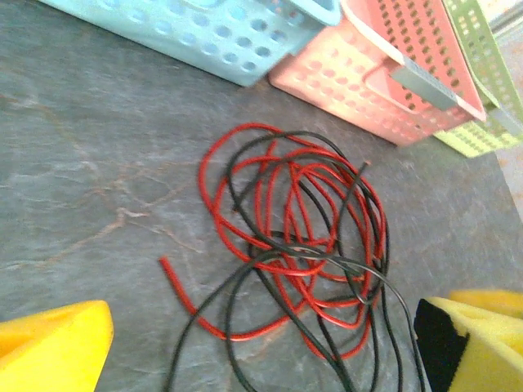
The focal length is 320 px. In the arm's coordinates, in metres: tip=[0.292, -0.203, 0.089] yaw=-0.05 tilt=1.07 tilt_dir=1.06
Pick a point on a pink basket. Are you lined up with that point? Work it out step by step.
Pink basket: at (387, 69)
Spot straight below the gripper: (160, 329)
Gap right in the image: about 0.117 m
Gap up in the image: about 0.172 m
Image right, in the arm's axes = (cos(yaw), sin(yaw)) = (cos(-0.05), sin(-0.05)) = (0.999, -0.050)
Image up, in the arm's axes = (-sin(yaw), cos(yaw)) = (0.050, 0.999)
Move = gap right * image right + gap up * image up = 0.117 * (0.999, -0.050) + 0.172 * (0.050, 0.999) = (0.125, 0.166) m
Goal = tip + move = (0.292, -0.203) + (0.125, 0.166) = (0.417, -0.037) m
Length of the move = sqrt(0.125^2 + 0.166^2) = 0.208 m
Lined up (within 0.02 m)? 0.208 >= 0.02, so no
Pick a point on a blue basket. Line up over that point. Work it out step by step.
Blue basket: at (234, 40)
Spot straight below the gripper: (160, 329)
Gap right in the image: about 0.009 m
Gap up in the image: about 0.159 m
Image right, in the arm's axes = (cos(yaw), sin(yaw)) = (cos(-0.05), sin(-0.05)) = (0.999, -0.050)
Image up, in the arm's axes = (-sin(yaw), cos(yaw)) = (0.050, 0.999)
Move = gap right * image right + gap up * image up = 0.009 * (0.999, -0.050) + 0.159 * (0.050, 0.999) = (0.017, 0.158) m
Goal = tip + move = (0.292, -0.203) + (0.017, 0.158) = (0.309, -0.045) m
Length of the move = sqrt(0.017^2 + 0.158^2) = 0.159 m
Lined up already (within 0.02 m)? 0.159 >= 0.02, so no
